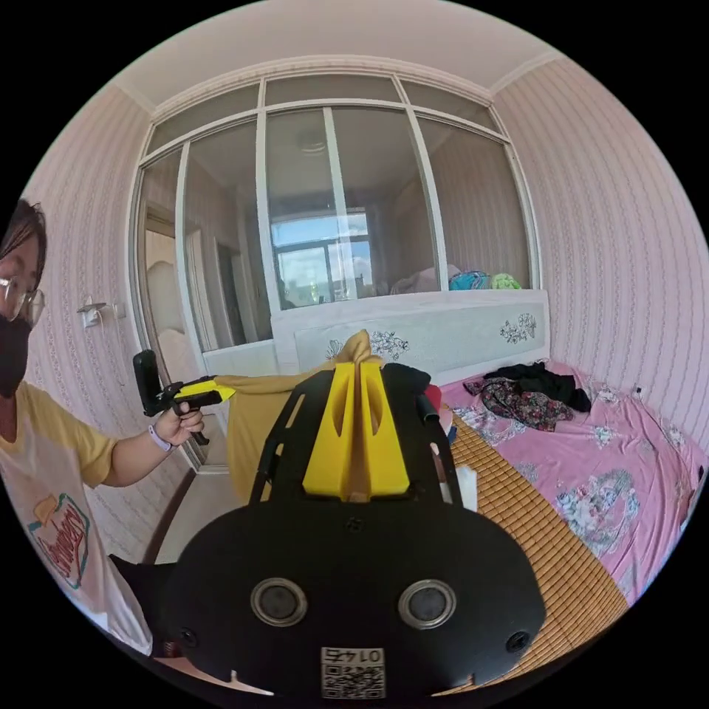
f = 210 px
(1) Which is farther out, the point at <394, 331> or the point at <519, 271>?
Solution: the point at <519, 271>
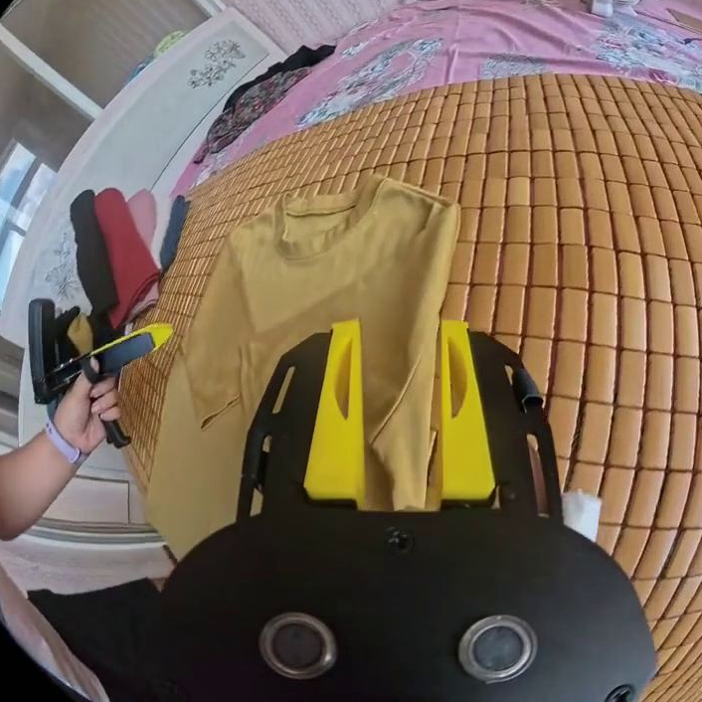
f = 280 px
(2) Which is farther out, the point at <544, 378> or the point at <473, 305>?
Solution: the point at <473, 305>
